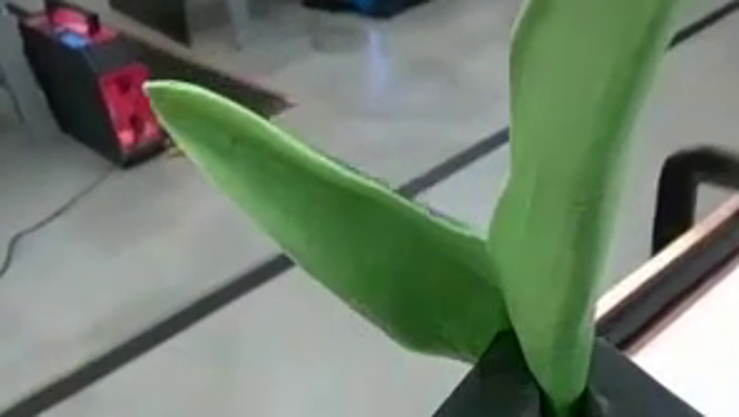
Compute the depth of the point at 176,363 in camera coordinates. (in metres)
Answer:
About 1.86 m
What's the straight distance from the point at 66,293 over to the point at 425,68, in metres?
Answer:
About 1.53 m
Range to the point at 737,98, in metres?
Answer:
About 2.56 m
Estimate, in the real 3D scene, the distance from the point at 176,363 to the point at 737,98. (in metres)
Answer:
About 1.93 m
If I drew a straight line from the point at 680,161 to the point at 285,66, how long would it be, in metres?
Answer:
About 2.73 m
